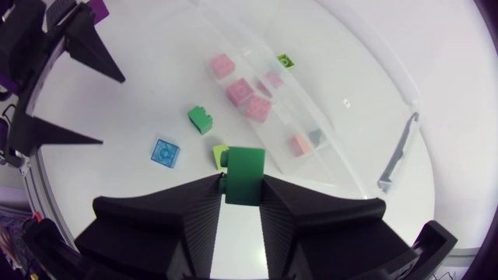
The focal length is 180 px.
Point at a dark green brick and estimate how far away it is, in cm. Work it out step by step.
Location: (244, 175)
Edge pixels: (225, 175), (262, 177)
Size in pixels = √((262 − 225)² + (177 − 175)²) = 37 px
True size ≈ 2.0 cm
Distance from the camera = focal length × true size ÷ size in pixels = 180 × 2.0 ÷ 37 = 9.7 cm
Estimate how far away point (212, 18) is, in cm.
11.8
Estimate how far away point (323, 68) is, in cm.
33.7
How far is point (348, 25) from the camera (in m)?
0.41
